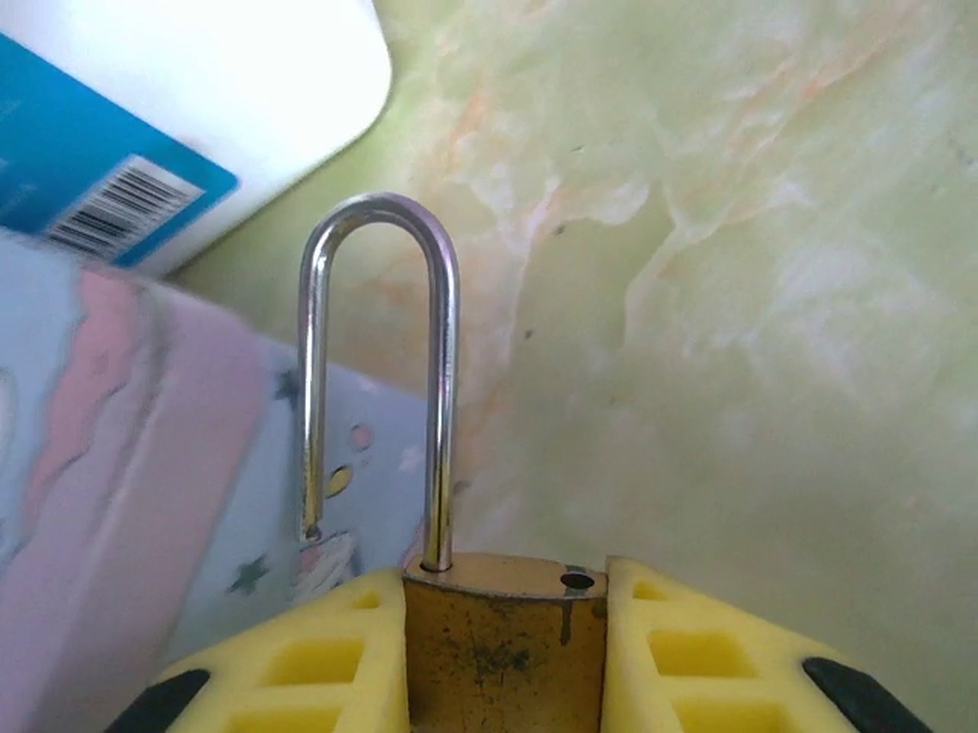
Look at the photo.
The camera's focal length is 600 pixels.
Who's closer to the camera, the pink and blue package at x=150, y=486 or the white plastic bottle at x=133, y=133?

Should be the pink and blue package.

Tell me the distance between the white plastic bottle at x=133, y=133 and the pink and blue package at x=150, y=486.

Looks like 4 inches.

